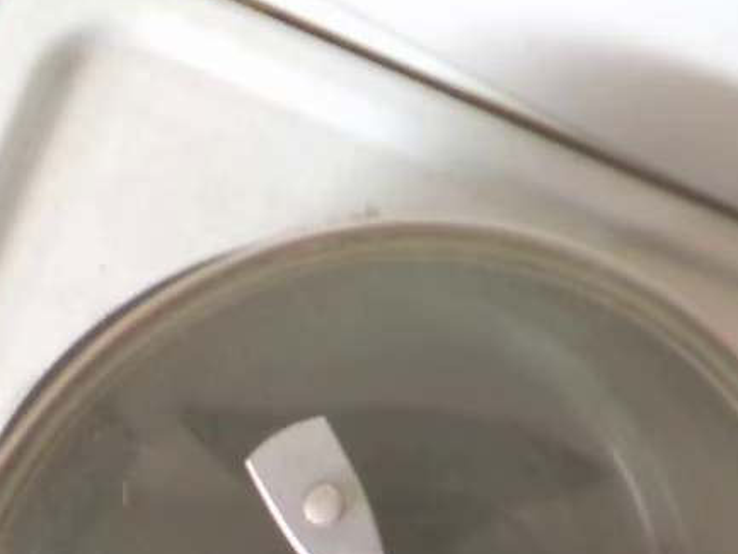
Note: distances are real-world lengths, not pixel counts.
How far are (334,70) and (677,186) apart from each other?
0.294ft

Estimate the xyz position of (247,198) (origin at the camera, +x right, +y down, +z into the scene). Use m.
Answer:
(-0.029, -0.019, 0.244)

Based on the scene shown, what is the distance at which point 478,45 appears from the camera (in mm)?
225

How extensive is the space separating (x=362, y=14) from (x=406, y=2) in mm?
15

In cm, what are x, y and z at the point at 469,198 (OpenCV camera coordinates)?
(2.5, -1.9, 25.0)

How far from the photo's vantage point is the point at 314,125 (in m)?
0.246

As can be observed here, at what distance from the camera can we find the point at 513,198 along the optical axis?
25.2 cm

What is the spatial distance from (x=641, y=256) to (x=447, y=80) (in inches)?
2.58

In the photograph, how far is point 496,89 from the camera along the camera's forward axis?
0.790ft

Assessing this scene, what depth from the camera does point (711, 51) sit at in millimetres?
193

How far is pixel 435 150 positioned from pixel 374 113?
17 millimetres

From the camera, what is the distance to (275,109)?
245 millimetres

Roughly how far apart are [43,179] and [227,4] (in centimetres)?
5.9

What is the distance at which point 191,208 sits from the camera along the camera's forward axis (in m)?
0.242

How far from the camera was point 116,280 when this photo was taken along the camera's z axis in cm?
24.0

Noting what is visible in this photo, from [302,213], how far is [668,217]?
0.092 m

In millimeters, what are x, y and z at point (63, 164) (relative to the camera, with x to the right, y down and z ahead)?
(-70, -26, 239)

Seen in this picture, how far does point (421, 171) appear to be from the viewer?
0.816 feet
